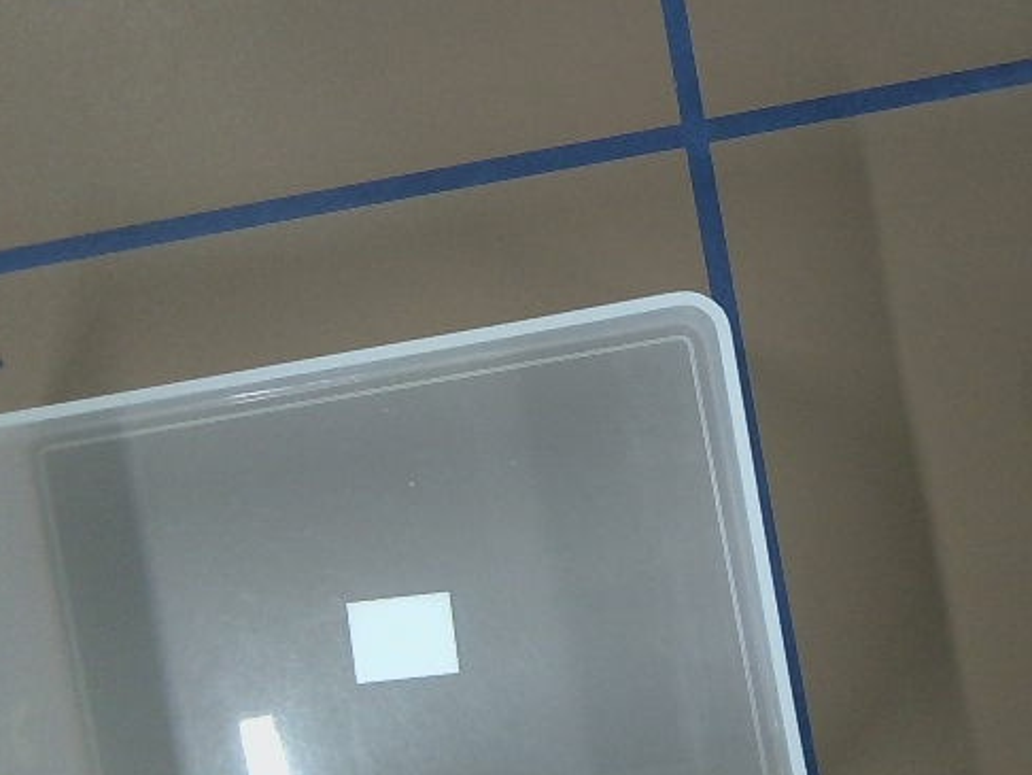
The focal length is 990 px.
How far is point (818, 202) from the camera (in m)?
0.417
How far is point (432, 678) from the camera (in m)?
0.422
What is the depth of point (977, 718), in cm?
41.3
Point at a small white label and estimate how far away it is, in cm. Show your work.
Position in the image: (402, 638)
Edge pixels: (351, 644), (452, 631)
Size in the image = √((452 − 351)² + (644 − 631)²) = 102 px
Physical size ≈ 4.4 cm
Distance = focal length × physical size / size in the image = 990 × 4.4 / 102 = 42.7 cm
